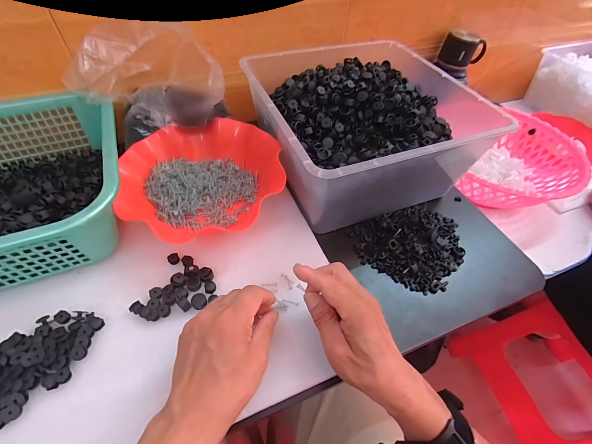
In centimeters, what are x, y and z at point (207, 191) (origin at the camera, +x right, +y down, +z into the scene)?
(-13.2, -4.6, 45.0)

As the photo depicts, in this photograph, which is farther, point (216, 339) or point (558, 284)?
point (558, 284)

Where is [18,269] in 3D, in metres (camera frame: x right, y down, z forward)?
(-0.302, 0.052, 0.328)

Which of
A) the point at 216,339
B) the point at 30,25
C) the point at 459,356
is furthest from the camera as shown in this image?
the point at 459,356

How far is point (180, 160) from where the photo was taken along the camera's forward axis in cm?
46.8

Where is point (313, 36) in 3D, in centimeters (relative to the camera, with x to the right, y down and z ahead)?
(3.1, -33.5, 54.4)

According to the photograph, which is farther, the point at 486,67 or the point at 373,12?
the point at 486,67

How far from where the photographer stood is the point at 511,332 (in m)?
0.901

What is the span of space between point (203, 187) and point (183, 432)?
12.39 inches

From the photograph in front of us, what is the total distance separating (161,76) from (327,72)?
27.4cm

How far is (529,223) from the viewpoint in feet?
2.001

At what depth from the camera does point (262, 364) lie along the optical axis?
0.877 ft

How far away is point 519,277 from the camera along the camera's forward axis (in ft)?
1.320

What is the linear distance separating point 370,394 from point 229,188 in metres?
0.325

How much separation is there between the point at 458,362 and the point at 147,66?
1.246 metres

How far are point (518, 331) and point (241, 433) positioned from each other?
82.1 centimetres

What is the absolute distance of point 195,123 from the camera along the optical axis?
45.3 cm

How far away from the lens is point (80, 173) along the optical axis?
0.455 m

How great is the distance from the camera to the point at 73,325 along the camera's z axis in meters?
0.323

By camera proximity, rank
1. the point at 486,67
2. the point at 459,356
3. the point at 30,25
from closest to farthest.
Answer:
the point at 30,25
the point at 486,67
the point at 459,356

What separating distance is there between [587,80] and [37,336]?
1128 mm

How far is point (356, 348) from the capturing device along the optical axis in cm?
26.6

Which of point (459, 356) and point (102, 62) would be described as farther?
point (459, 356)
